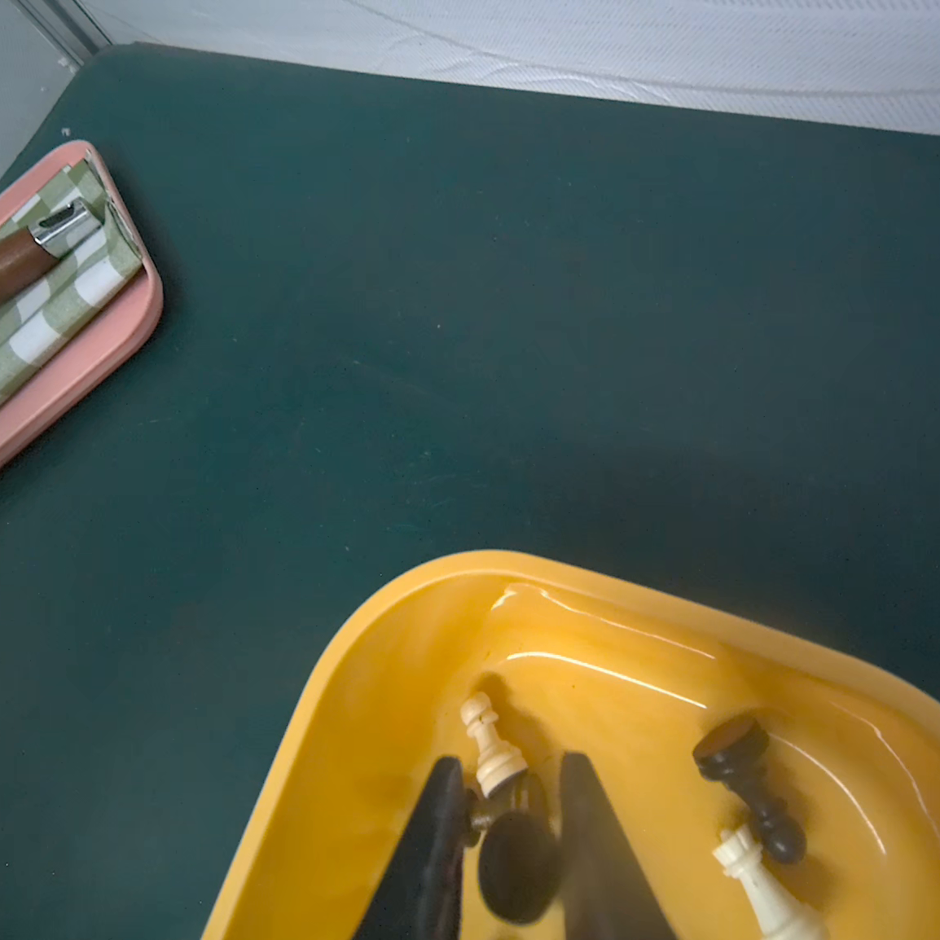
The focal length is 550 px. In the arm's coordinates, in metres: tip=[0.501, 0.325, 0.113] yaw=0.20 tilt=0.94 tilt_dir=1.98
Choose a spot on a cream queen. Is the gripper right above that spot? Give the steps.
Cream queen: pixel (772, 907)
Going straight down, the gripper lands at: (493, 794)
Offset right in the image ≈ 0.051 m
Offset up in the image ≈ -0.026 m
Image right, in the arm's axes = (cos(yaw), sin(yaw)) = (cos(0.20), sin(0.20)) = (0.980, 0.199)
Image up, in the arm's axes = (-sin(yaw), cos(yaw)) = (-0.199, 0.980)
Move = offset right × image right + offset up × image up = 0.051 × (0.980, 0.199) + (-0.026) × (-0.199, 0.980) = (0.055, -0.015) m
Goal = tip + move = (0.501, 0.325) + (0.055, -0.015) = (0.556, 0.310) m
Distance to move = √(0.055² + (-0.015)²) = 0.057 m
Lined up (within 0.02 m)? 0.057 ≥ 0.02, so no
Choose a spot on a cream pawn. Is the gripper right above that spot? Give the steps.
Cream pawn: pixel (494, 744)
Going straight down, the gripper lands at: (493, 794)
Offset right in the image ≈ -0.023 m
Offset up in the image ≈ 0.010 m
Image right, in the arm's axes = (cos(yaw), sin(yaw)) = (cos(0.20), sin(0.20)) = (0.980, 0.199)
Image up, in the arm's axes = (-sin(yaw), cos(yaw)) = (-0.199, 0.980)
Move = offset right × image right + offset up × image up = -0.023 × (0.980, 0.199) + 0.010 × (-0.199, 0.980) = (-0.025, 0.005) m
Goal = tip + move = (0.501, 0.325) + (-0.025, 0.005) = (0.476, 0.330) m
Distance to move = √((-0.025)² + 0.005²) = 0.025 m
Lined up (within 0.02 m)? 0.025 ≥ 0.02, so no
